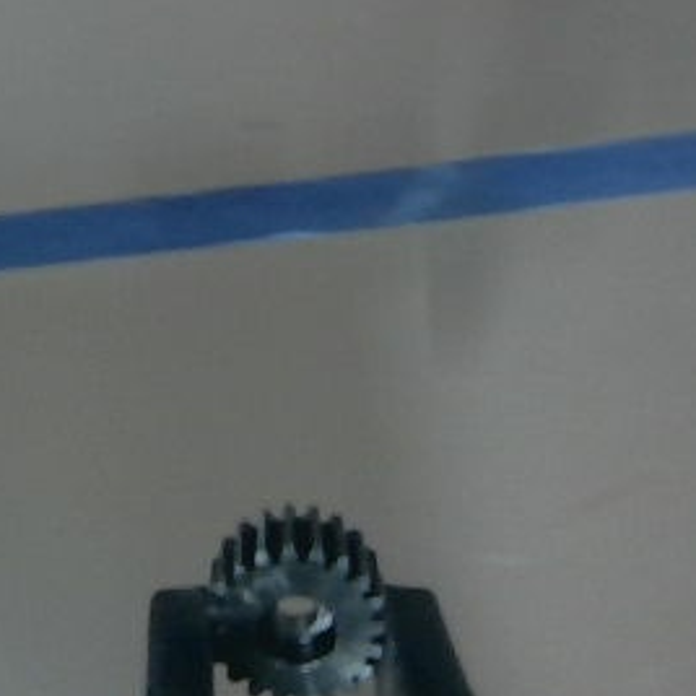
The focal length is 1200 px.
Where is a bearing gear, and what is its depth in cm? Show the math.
Position in the image: (292, 583)
Opposite edges: (213, 613), (384, 598)
Size in the image = √((384 - 213)² + (613 - 598)²) = 172 px
True size ≈ 2.1 cm
Depth = focal length × true size / size in the image = 1200 × 2.1 / 172 = 14.7 cm
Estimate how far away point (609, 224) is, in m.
0.206
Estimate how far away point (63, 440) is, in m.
0.218
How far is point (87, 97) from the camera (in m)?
0.198
